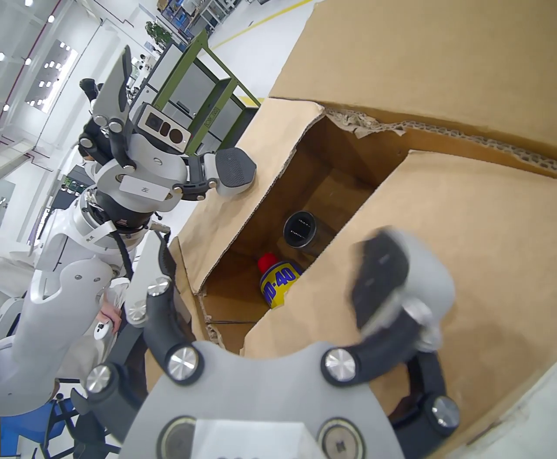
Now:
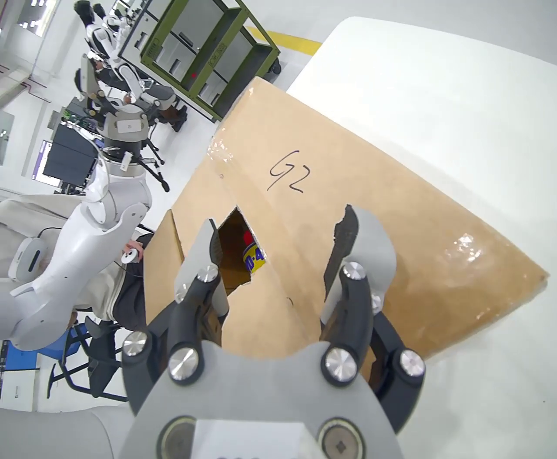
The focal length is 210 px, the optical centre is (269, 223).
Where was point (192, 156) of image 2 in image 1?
[189, 210]
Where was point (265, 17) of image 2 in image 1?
[251, 87]
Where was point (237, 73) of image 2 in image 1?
[230, 133]
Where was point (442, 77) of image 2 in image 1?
hidden
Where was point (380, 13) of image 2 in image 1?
hidden
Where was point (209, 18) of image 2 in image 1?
[202, 88]
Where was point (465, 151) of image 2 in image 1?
hidden
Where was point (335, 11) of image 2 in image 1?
hidden
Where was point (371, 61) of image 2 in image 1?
hidden
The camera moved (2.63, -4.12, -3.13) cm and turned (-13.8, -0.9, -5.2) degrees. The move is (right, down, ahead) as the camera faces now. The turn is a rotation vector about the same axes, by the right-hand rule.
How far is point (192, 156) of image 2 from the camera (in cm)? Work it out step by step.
In image 1: (189, 210)
Lens distortion: small
Without the rotation = (189, 210) rotated by (13.8, 0.9, 5.2) degrees = (193, 150)
Shift in y = 150 − 156 = -6 px, too small to triangulate
Estimated depth ≈ 221.9 cm
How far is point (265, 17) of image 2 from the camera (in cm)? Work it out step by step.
In image 1: (251, 87)
Lens distortion: too large to triangulate
Estimated depth ≈ 198.4 cm
